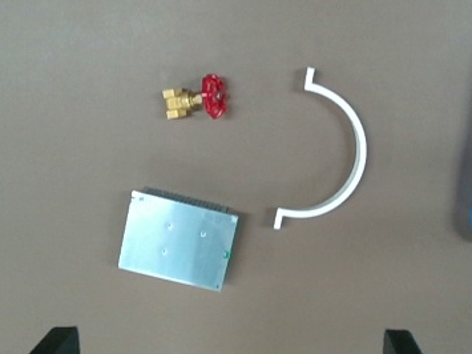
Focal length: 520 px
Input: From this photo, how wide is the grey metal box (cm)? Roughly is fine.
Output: Roughly 13cm
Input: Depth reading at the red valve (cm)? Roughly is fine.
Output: Roughly 59cm
